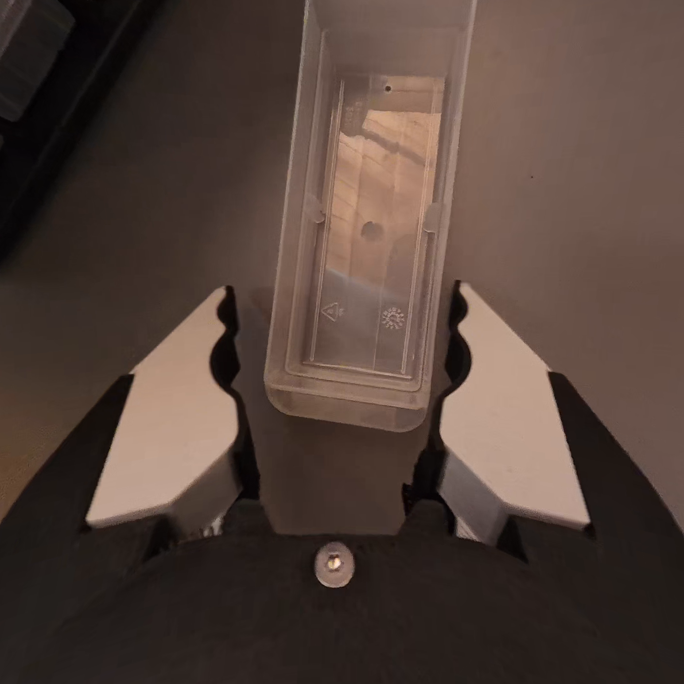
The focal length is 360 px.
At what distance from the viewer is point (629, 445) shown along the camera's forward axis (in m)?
0.144

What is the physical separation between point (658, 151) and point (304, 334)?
16.0cm

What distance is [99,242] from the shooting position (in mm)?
171

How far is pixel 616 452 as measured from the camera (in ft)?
0.231

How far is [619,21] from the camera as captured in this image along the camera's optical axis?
132 millimetres

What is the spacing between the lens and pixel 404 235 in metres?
0.151

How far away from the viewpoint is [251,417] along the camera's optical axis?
16.6 centimetres

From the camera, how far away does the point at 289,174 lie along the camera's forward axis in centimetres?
11.9

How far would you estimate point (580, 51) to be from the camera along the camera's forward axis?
0.443ft

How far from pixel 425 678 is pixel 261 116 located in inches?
7.34

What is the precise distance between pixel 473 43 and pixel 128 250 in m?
0.180

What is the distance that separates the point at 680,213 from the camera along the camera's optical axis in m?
0.135

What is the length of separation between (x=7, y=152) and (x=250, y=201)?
0.107m

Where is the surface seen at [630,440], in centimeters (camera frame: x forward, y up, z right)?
(14.4, -3.8, 11.4)

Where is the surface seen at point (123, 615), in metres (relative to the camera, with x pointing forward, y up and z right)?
(0.049, -0.034, -0.028)

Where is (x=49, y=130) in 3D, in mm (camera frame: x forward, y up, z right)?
(152, 94, -129)

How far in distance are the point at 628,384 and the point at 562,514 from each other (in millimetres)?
112

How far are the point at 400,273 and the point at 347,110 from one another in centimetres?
7.6
